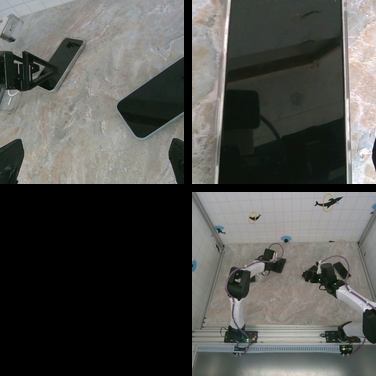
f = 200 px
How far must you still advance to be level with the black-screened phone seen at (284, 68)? 1.3 inches
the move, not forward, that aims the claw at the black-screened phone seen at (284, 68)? 0.1 inches to the right / 0.9 inches up
